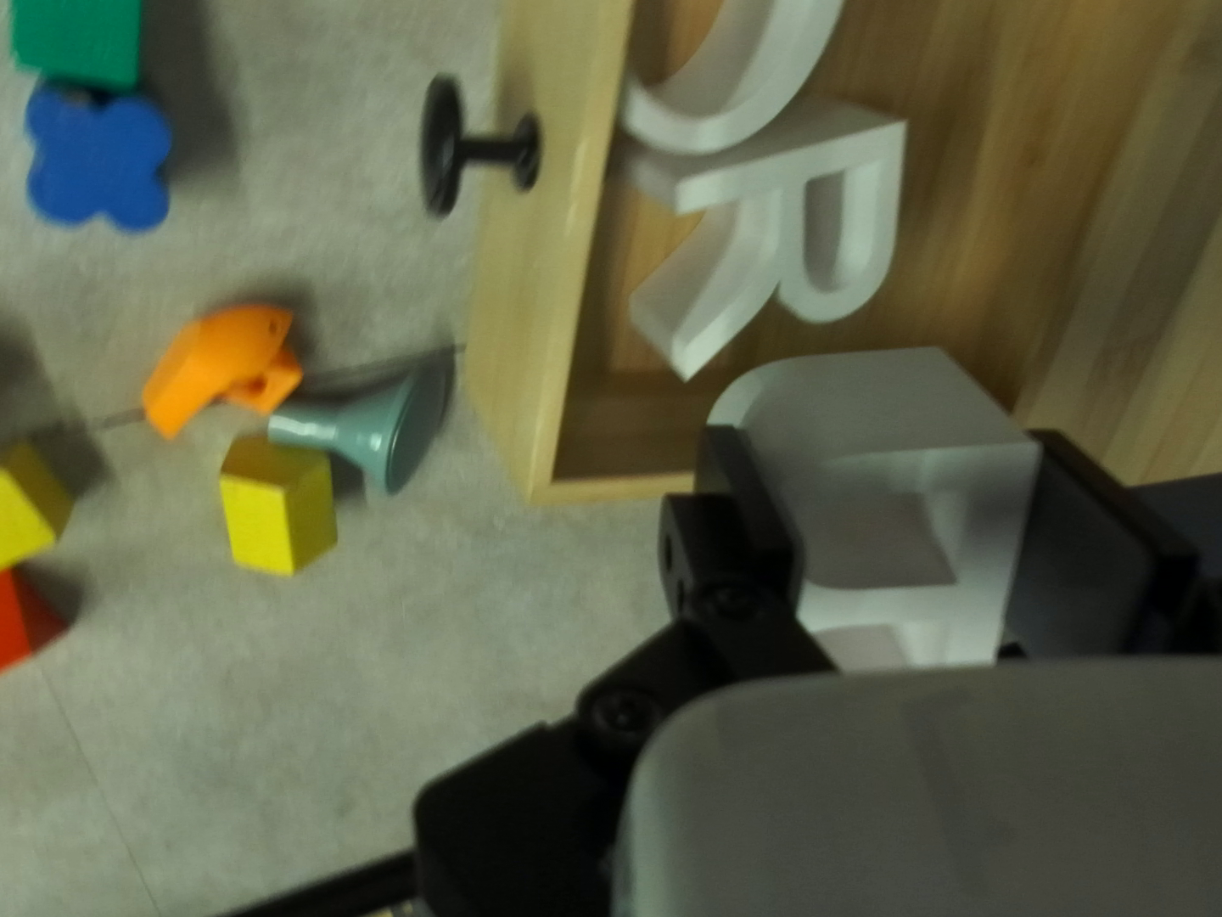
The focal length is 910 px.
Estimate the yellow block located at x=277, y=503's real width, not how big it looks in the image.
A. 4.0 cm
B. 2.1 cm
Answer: A. 4.0 cm
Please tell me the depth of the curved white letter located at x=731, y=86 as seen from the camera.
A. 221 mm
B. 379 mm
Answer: A. 221 mm
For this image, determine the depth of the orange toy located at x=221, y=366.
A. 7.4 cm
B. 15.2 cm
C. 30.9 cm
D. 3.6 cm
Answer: C. 30.9 cm
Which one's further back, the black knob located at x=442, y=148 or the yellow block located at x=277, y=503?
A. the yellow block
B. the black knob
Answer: A. the yellow block
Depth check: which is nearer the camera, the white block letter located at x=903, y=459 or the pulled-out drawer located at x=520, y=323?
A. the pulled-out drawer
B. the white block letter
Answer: B. the white block letter
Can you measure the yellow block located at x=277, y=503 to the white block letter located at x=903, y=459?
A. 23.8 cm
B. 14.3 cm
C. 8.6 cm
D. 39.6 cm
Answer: A. 23.8 cm
